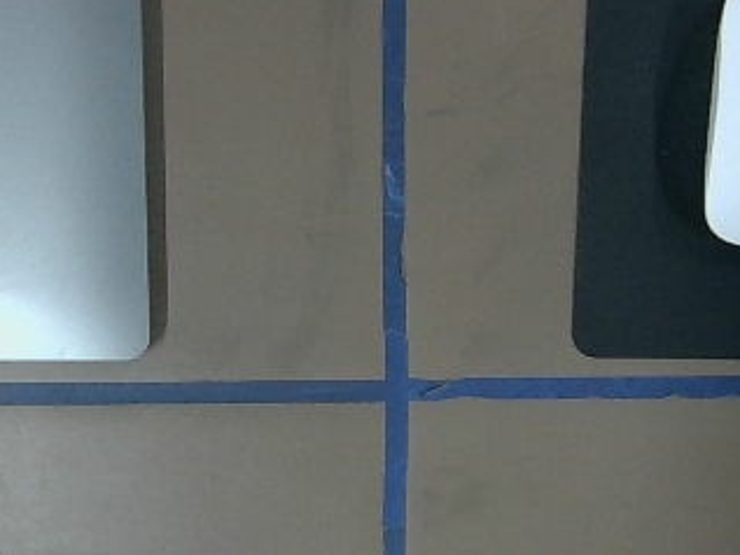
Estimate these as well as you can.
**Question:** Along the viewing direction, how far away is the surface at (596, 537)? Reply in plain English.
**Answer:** The range from the camera to the surface at (596, 537) is 48.7 cm.

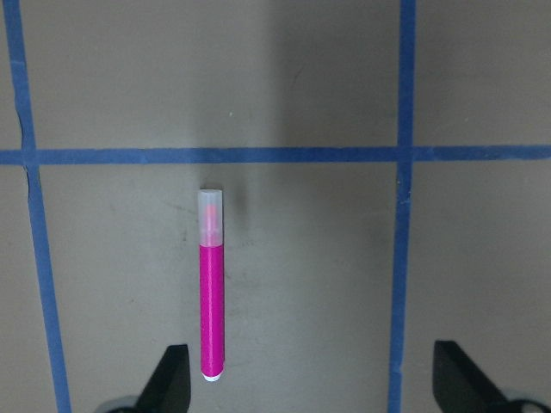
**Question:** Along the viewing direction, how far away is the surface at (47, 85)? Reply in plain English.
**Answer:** The range from the camera to the surface at (47, 85) is 23.8 cm.

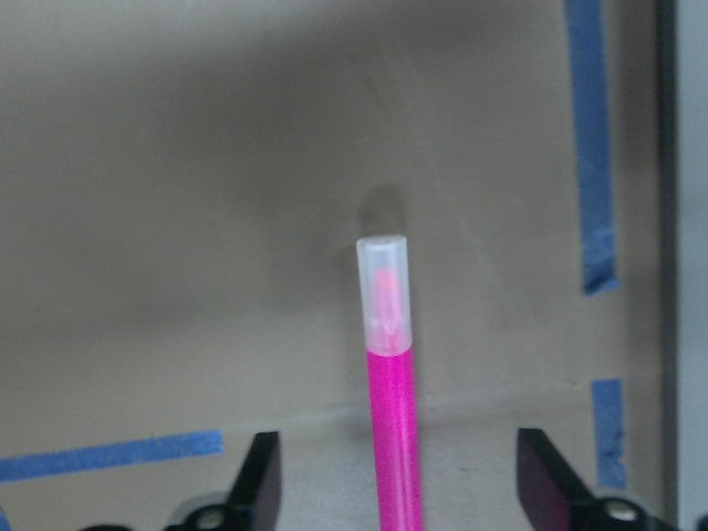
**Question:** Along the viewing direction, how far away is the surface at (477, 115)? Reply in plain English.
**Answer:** The range from the camera to the surface at (477, 115) is 15.5 cm.

